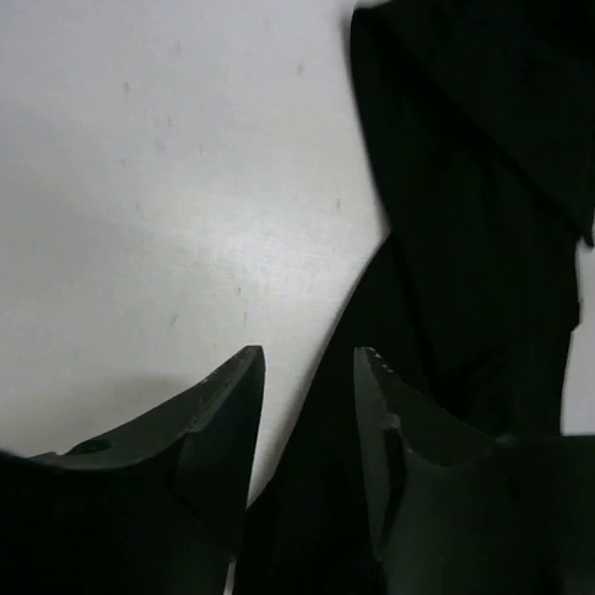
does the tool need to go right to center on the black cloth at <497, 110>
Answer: Yes.
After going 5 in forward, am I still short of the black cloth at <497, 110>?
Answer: Yes.
